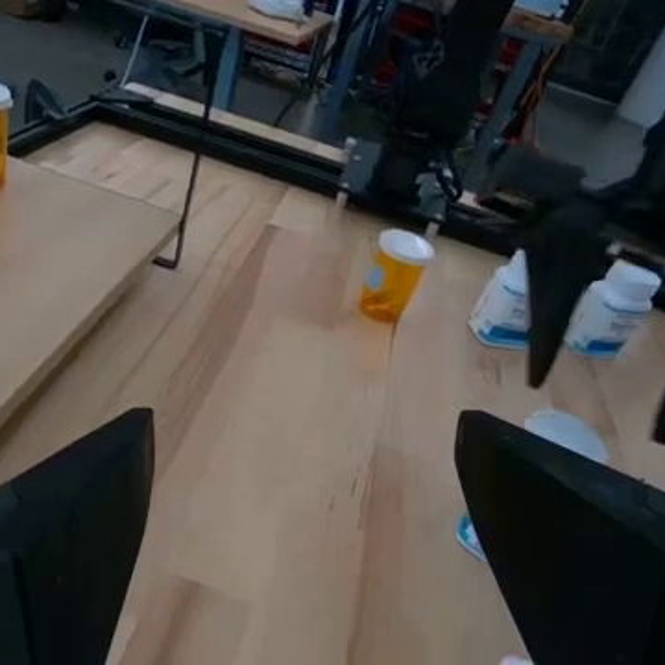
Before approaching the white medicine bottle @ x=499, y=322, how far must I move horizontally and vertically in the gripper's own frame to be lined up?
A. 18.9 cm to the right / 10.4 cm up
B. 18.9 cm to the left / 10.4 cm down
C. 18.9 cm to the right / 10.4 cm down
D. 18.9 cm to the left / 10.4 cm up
C
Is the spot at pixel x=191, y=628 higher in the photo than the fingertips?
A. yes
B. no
B
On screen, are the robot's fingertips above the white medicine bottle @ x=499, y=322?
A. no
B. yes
A
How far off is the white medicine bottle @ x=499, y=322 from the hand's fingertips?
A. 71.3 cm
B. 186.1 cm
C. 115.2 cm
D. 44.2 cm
D
